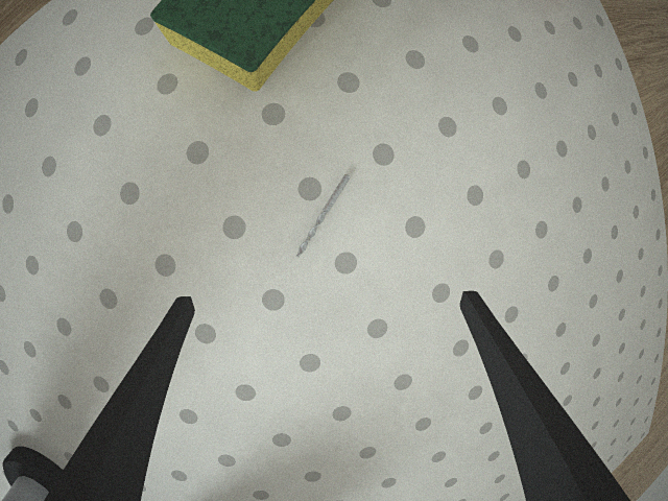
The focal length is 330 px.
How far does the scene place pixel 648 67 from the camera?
3.211ft

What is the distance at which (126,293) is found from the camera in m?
0.171

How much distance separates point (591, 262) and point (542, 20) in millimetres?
204

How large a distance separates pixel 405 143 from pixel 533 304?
0.154 metres

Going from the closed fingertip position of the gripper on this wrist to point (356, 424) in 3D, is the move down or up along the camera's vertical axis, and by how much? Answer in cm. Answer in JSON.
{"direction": "down", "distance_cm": 10.2}

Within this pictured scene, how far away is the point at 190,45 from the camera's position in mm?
135

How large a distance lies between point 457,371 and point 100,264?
0.803 feet

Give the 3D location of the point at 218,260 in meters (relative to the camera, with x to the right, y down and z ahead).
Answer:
(-0.064, 0.005, 0.178)

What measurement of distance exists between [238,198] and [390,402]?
0.164 meters

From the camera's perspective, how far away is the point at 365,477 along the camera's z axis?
22.1cm

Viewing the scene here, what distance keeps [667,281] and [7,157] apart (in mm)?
643

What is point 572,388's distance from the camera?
0.248 m

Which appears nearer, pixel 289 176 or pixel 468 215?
pixel 289 176

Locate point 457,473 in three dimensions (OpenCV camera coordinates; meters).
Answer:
(0.110, 0.199, 0.239)

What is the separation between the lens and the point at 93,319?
170mm

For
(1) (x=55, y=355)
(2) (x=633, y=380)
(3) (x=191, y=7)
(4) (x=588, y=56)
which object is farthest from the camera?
(2) (x=633, y=380)

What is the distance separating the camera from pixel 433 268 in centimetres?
20.0

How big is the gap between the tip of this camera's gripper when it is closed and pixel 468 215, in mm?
128

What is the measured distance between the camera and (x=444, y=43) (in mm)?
177

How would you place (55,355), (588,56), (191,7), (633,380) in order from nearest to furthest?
(191,7), (55,355), (588,56), (633,380)

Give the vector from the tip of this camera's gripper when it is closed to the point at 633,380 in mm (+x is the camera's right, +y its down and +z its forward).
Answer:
(375, 144, 164)

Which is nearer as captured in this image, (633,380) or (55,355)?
(55,355)

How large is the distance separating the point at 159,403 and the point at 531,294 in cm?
24.0

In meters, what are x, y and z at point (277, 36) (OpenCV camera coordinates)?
(-0.026, -0.097, 0.129)

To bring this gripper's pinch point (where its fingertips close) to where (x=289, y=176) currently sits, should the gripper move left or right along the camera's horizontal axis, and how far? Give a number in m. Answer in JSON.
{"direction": "left", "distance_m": 0.022}

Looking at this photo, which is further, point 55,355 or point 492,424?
point 492,424

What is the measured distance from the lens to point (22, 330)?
0.160 metres
